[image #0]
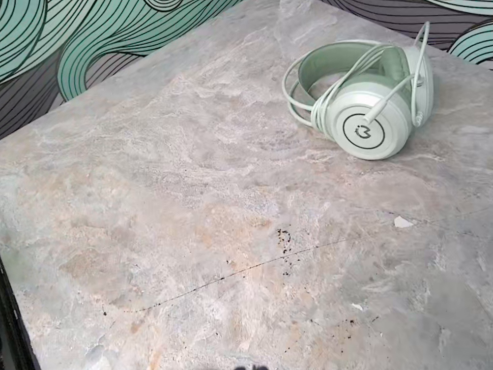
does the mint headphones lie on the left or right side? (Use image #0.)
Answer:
right
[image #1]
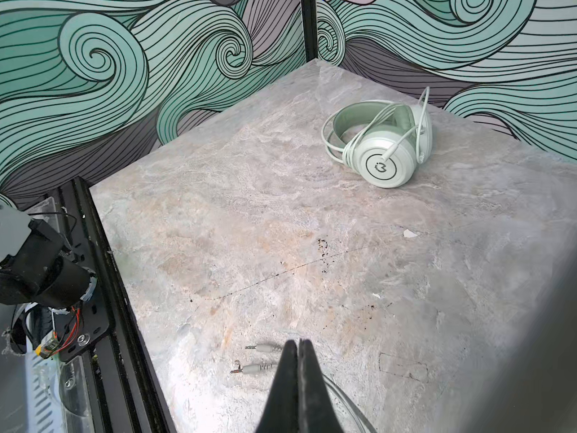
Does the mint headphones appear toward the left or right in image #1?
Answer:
right
